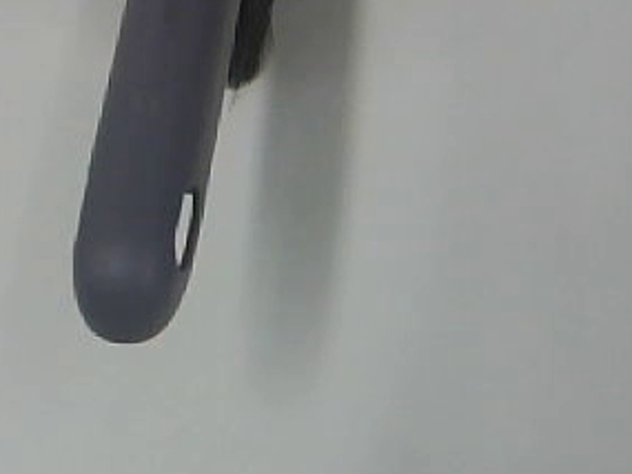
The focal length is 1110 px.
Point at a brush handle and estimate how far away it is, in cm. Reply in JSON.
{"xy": [151, 156], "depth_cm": 26.3}
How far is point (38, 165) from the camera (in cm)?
41.3
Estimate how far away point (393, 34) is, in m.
0.417
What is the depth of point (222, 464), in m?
0.384
